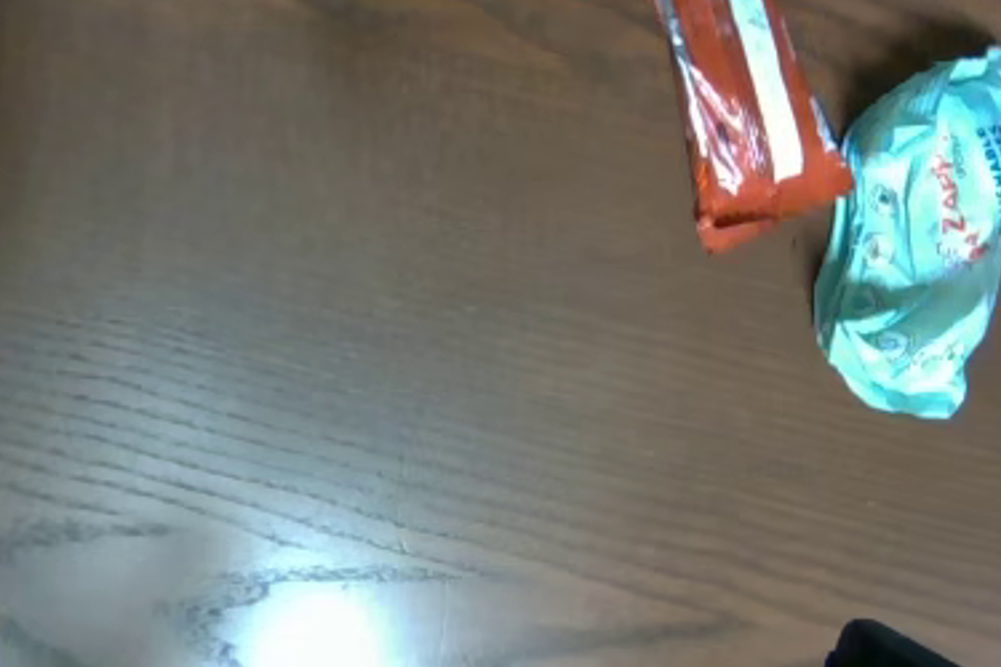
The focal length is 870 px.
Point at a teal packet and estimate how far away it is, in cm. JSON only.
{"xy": [922, 236], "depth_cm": 27.5}
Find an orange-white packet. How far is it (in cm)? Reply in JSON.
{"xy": [767, 158], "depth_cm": 27.3}
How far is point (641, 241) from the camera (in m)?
0.305
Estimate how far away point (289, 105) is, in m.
0.286
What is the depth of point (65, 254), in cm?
29.0
